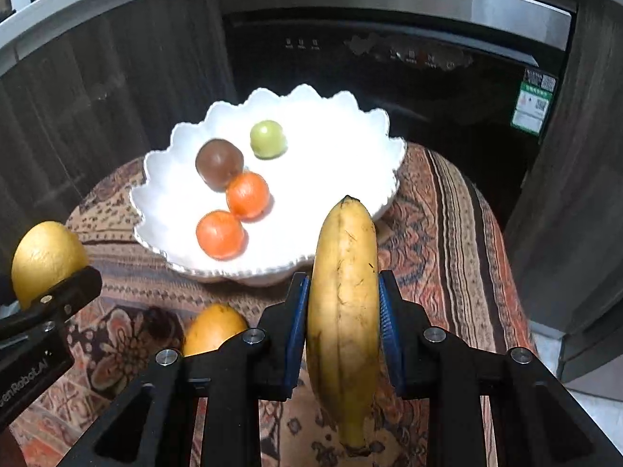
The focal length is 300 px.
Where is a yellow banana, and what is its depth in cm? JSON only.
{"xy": [345, 303], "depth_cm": 9.5}
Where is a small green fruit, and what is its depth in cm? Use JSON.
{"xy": [267, 139], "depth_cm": 35.0}
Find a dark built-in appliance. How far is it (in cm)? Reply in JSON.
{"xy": [409, 65], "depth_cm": 37.4}
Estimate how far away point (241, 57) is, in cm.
52.3
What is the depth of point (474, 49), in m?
0.31
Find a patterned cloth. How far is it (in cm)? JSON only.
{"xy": [438, 218], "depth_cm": 29.5}
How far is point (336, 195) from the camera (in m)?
0.32
